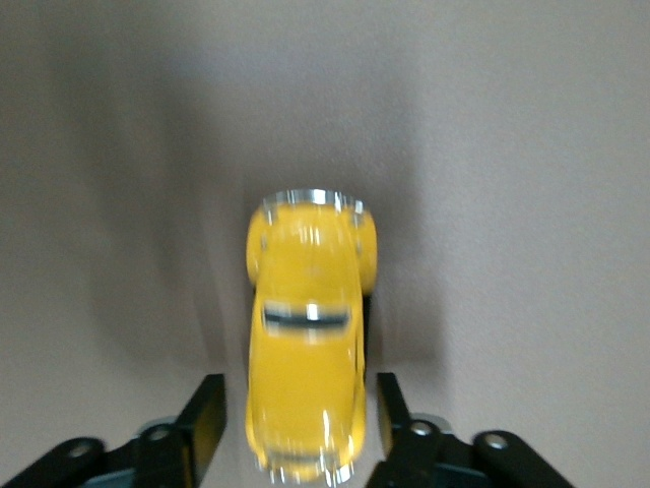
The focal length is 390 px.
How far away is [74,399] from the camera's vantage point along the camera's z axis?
164 mm

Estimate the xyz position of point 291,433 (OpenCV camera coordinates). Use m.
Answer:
(-0.012, 0.063, 0.132)

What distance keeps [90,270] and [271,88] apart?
0.336 feet

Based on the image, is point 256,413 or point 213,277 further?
point 213,277

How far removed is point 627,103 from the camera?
144 mm

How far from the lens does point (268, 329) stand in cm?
13.1

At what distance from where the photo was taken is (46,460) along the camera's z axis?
10.0 centimetres

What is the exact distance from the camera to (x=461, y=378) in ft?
0.52

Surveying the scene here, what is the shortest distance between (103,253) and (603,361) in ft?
0.68

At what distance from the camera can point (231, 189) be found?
15.2 centimetres

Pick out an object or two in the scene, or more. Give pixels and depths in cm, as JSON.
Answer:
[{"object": "yellow beetle car", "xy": [306, 347], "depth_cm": 13.0}]

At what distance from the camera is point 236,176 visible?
0.15 metres

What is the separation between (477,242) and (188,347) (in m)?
0.12

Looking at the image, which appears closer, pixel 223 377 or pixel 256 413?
pixel 256 413

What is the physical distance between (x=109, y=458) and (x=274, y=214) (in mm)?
86

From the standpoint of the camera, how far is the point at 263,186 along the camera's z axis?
152 mm

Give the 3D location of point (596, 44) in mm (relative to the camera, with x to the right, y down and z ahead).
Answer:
(98, -73, 142)
